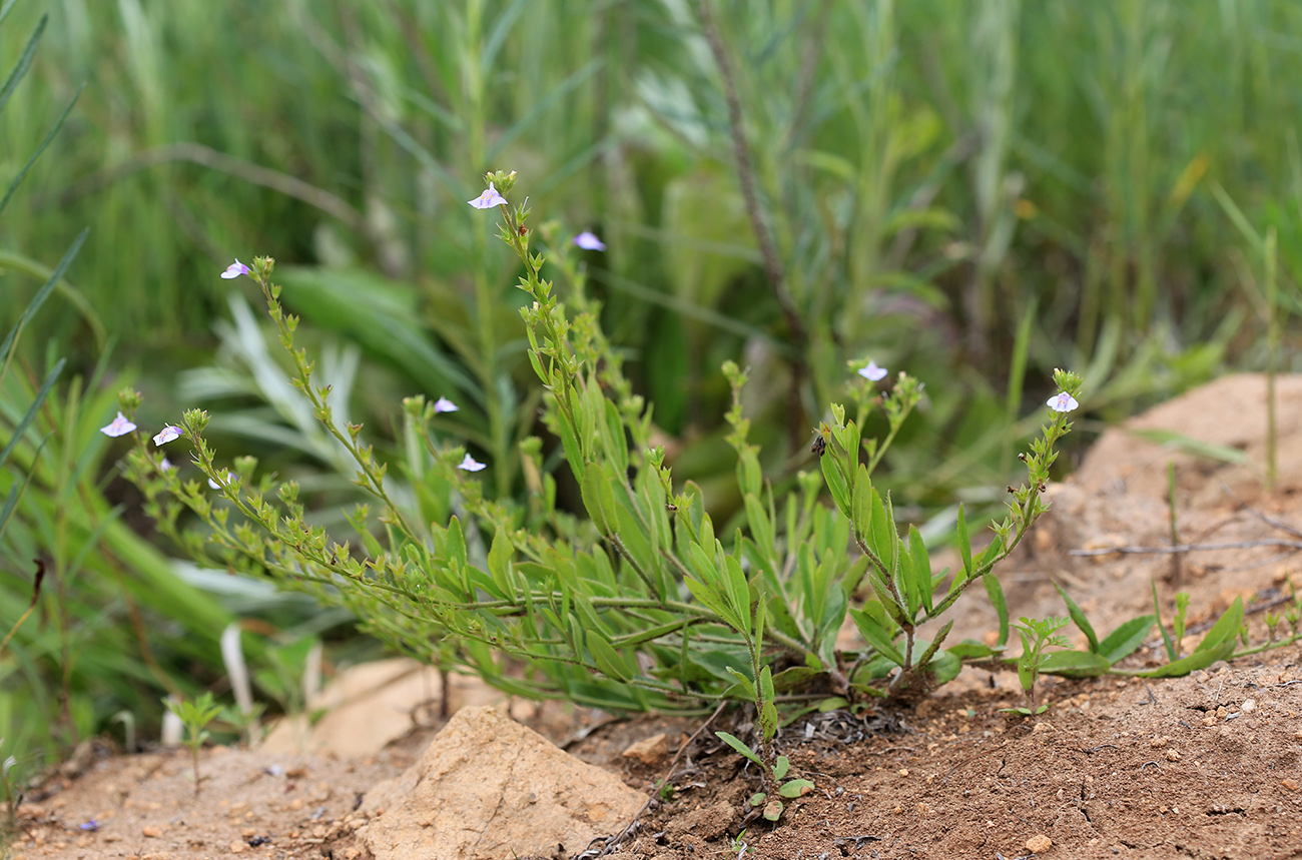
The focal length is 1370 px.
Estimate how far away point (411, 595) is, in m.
0.360
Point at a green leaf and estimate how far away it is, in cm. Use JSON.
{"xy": [1192, 663], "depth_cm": 38.5}
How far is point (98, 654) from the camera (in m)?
0.619
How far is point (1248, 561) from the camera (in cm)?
46.6
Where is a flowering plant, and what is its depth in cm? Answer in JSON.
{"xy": [626, 551], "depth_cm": 37.5}
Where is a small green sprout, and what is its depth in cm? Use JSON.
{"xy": [195, 725], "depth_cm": 43.3}
